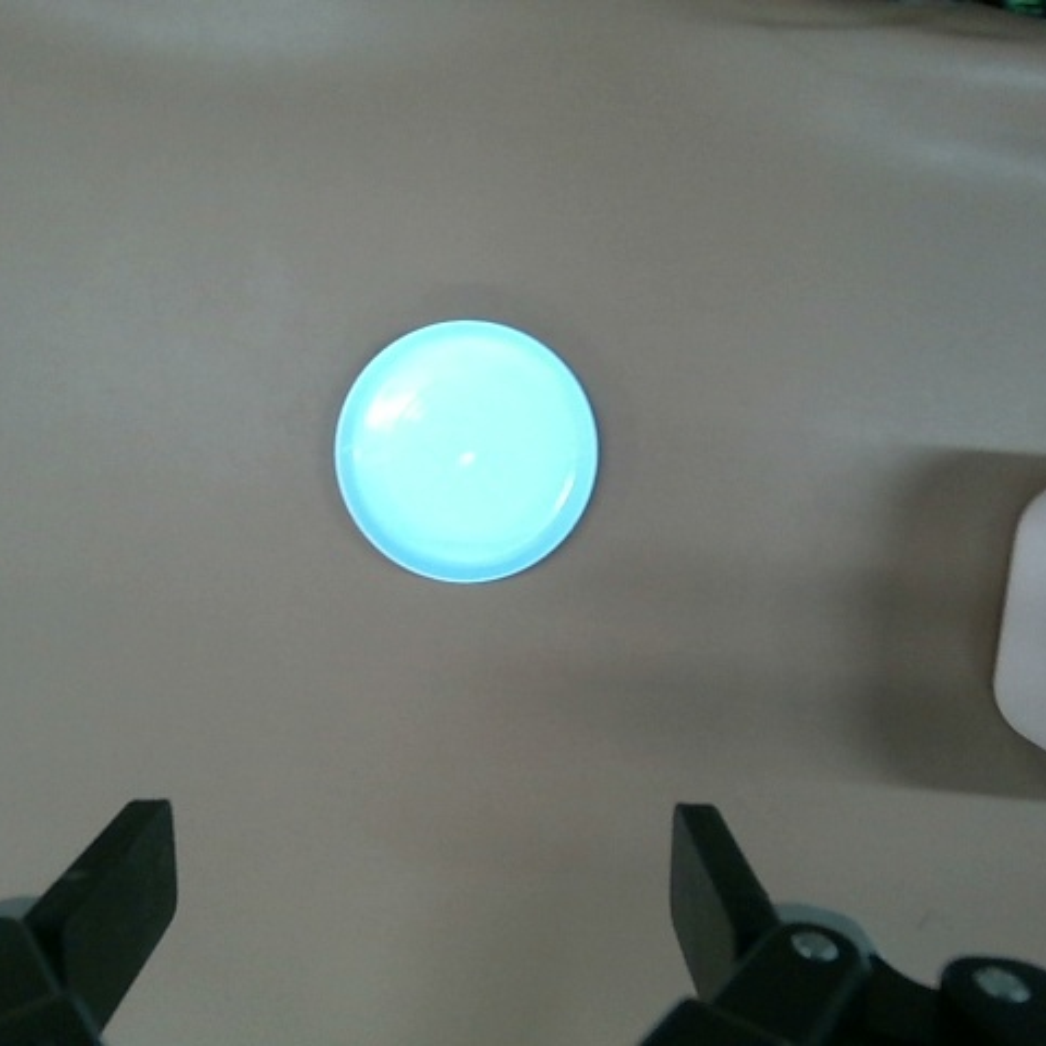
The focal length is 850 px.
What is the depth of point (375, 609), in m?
0.630
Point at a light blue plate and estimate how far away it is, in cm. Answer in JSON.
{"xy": [465, 456], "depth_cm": 61.3}
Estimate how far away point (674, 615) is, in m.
0.629
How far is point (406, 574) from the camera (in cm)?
62.8
